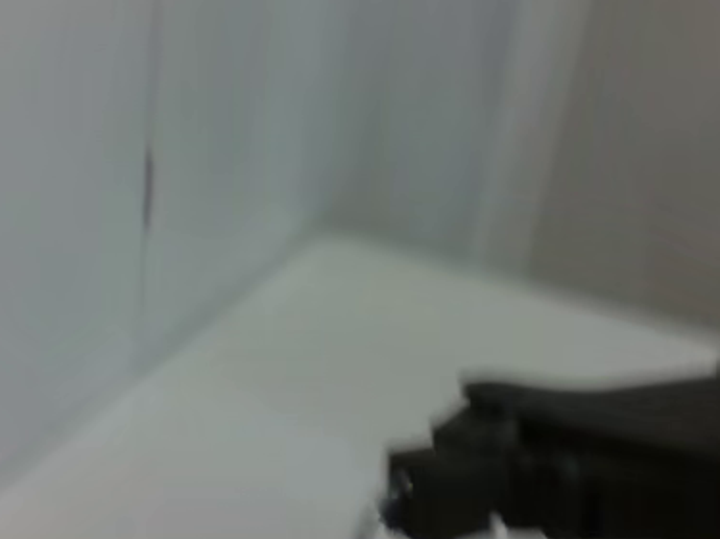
quick check: point <208, 213> or point <35, 399> closer to cam?

point <35, 399>

Please report the distance between the lens and point <89, 259>.

55.7 centimeters

what depth is point <83, 455> at

62.8 centimeters

Report the depth value at point <252, 463>.

66.8 centimeters

What distance is point <196, 54> from the camera at?

58.7 centimeters

Roughly how far is point <640, 56> from point <89, 259> in the actual scene?

94.3 centimeters

Using depth, how far is point <196, 54> from point <35, 399>?

19.0 centimeters

